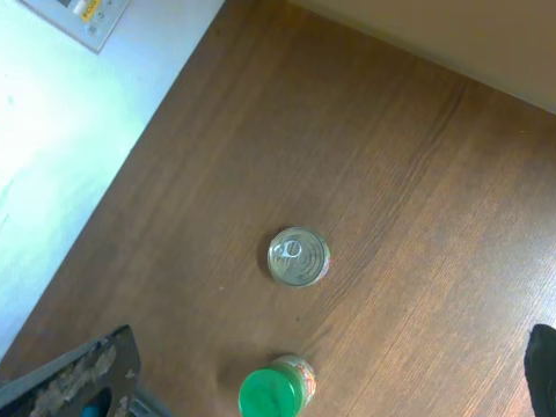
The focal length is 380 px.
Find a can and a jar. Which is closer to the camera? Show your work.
Can: pixel (298, 255), depth ≈ 47.5 cm
Jar: pixel (276, 392), depth ≈ 39.9 cm
Comparison: 39.9 < 47.5
Answer: jar
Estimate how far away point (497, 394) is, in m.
0.427
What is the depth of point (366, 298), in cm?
47.8
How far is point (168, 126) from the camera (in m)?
0.593
